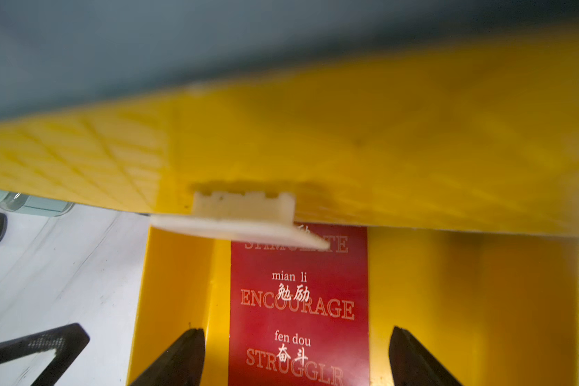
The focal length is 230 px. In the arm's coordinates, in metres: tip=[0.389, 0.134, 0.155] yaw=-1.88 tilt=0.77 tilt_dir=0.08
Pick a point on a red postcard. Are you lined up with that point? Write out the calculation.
Red postcard: at (297, 309)
Spot straight below the gripper: (329, 315)
Gap right in the image ≈ -0.022 m
Gap up in the image ≈ 0.002 m
Image right, in the arm's axes = (cos(yaw), sin(yaw)) = (cos(-1.88), sin(-1.88)) = (-0.304, -0.953)
Image up, in the arm's axes = (-sin(yaw), cos(yaw)) = (0.953, -0.304)
Move = gap right × image right + gap up × image up = -0.022 × (-0.304, -0.953) + 0.002 × (0.953, -0.304) = (0.009, 0.020) m
Goal = tip + move = (0.389, 0.134) + (0.009, 0.020) = (0.398, 0.154) m
Distance to move = √(0.009² + 0.020²) = 0.022 m
Lined up (within 0.02 m)? 0.022 ≥ 0.02, so no
